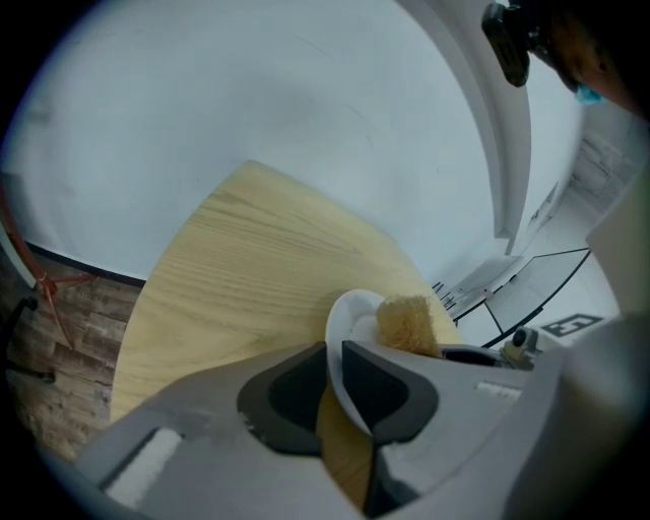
Q: Which is farther away in this picture, the spot at pixel (253,308) or the spot at pixel (403,367)?
Options: the spot at pixel (403,367) | the spot at pixel (253,308)
A: the spot at pixel (253,308)
Q: How far away does the spot at pixel (412,307) sit from the point where this was shot?
Options: 0.23m | 0.44m | 0.12m | 0.85m
A: 0.12m
Q: Tell me which of the spot at pixel (350,157) and the spot at pixel (412,209) sits nearer to the lens.
Options: the spot at pixel (350,157) | the spot at pixel (412,209)
A: the spot at pixel (350,157)
Q: Need depth of the spot at pixel (341,273) from the camera.
Options: 0.34m | 0.21m | 0.13m
A: 0.21m
Q: what depth is the spot at pixel (457,211) at
Options: 1.08m | 2.13m | 0.55m
A: 0.55m
